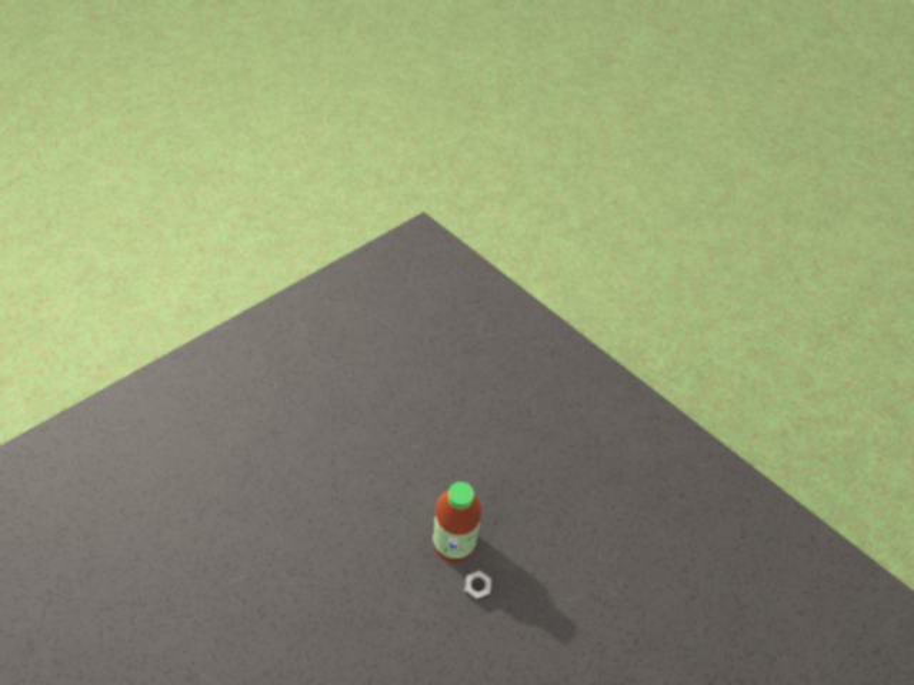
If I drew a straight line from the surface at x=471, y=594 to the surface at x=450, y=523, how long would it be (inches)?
around 4.3 inches

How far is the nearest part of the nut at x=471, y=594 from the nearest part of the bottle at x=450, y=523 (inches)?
around 1.1 inches

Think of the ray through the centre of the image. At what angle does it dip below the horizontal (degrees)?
around 50°

